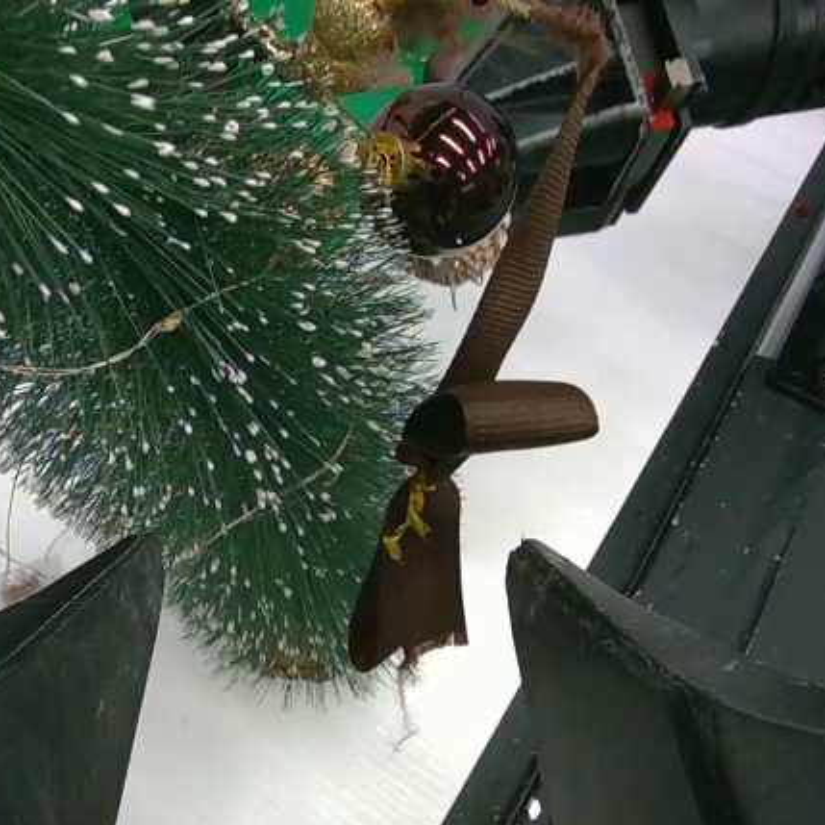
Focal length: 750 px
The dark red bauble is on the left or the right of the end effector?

Right.

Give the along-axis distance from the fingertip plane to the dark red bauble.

7.5 centimeters.

